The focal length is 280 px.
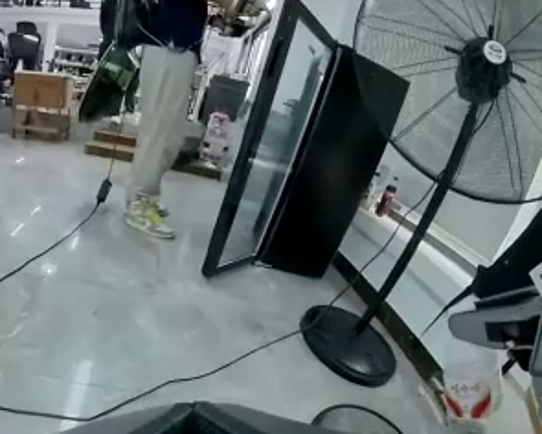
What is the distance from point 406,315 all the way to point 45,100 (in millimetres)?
3661

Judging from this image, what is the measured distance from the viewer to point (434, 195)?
0.901 metres

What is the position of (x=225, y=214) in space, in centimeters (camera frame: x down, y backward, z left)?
(-1.2, -100.5, 16.3)

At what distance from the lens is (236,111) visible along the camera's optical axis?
3.497 metres

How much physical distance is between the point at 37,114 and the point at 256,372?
357.6 cm

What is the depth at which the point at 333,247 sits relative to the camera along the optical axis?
4.789 feet

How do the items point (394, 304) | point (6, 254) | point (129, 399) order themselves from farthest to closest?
point (394, 304)
point (6, 254)
point (129, 399)

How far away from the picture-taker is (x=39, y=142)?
238.7 cm

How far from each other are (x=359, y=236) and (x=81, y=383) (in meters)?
1.544

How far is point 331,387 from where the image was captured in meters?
0.810

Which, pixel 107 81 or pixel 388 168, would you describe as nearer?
pixel 107 81

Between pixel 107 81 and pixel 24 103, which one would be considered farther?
pixel 24 103

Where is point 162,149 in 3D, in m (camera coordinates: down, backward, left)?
(-0.315, -1.189, 0.468)

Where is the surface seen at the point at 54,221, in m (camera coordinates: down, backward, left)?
(-0.017, -1.082, 1.023)

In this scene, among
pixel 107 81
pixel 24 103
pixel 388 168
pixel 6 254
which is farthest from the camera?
pixel 24 103

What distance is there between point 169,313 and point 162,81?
0.933 m

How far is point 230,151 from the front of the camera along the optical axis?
3.021 meters

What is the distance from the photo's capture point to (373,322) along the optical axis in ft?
4.333

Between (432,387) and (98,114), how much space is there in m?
1.885

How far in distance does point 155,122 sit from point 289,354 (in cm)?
107.3

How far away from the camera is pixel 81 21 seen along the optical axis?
335.9 centimetres

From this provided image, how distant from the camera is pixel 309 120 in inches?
47.17

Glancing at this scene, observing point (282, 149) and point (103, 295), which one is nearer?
point (103, 295)
